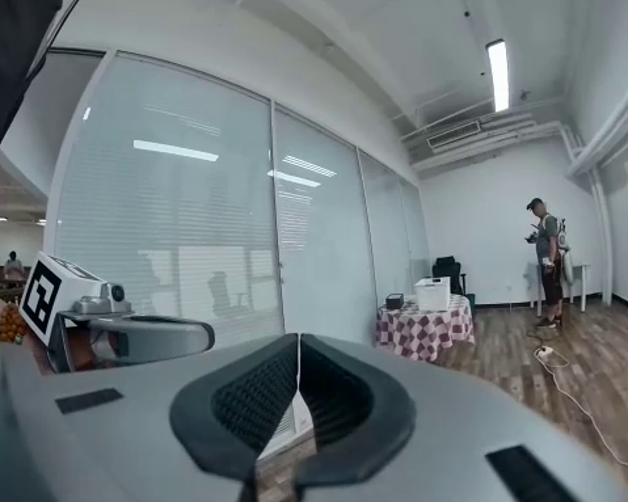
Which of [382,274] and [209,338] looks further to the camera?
[382,274]

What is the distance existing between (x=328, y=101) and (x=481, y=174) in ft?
10.34

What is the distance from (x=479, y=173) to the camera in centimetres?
293.3

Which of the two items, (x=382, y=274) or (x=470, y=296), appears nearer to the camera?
(x=382, y=274)

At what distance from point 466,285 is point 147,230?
4448 millimetres

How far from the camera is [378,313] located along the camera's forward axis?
73.78 inches

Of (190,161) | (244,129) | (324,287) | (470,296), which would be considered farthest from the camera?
(470,296)

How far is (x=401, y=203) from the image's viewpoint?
2.80 metres

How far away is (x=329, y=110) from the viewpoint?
1801mm

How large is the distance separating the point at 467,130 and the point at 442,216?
1648 mm

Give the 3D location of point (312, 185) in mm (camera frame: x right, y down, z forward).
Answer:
(-8, -513, 1497)

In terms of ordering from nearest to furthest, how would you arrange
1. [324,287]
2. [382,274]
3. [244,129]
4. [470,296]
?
[244,129]
[324,287]
[382,274]
[470,296]

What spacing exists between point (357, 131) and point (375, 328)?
7.297ft

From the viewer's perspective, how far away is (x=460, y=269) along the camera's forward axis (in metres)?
3.29

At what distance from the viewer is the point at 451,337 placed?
51.29 inches

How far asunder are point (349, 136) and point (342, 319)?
1866 mm

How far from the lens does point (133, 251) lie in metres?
0.70

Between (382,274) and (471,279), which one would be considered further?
(471,279)

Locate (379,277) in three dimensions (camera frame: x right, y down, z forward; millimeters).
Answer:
(690, 279, 2039)

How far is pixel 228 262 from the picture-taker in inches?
40.09

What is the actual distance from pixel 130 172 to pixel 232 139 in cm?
62.6

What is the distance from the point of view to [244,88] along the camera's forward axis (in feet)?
3.74

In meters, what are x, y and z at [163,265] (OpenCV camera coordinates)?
(-0.707, 0.076, 0.791)
